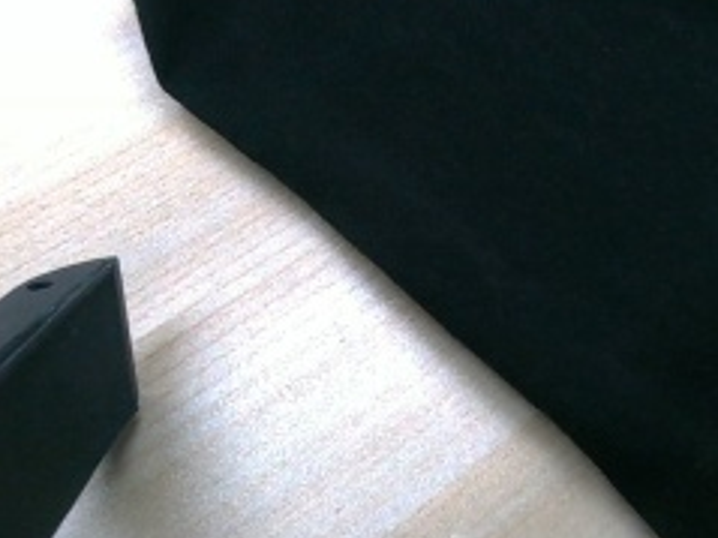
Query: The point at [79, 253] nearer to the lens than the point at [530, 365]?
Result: no
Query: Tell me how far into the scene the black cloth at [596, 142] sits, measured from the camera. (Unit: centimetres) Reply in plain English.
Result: Its depth is about 10 cm.
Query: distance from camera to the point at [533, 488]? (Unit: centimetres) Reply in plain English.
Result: About 10 cm from the camera.
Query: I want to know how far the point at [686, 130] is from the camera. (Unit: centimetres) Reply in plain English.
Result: I'd estimate 10 cm.
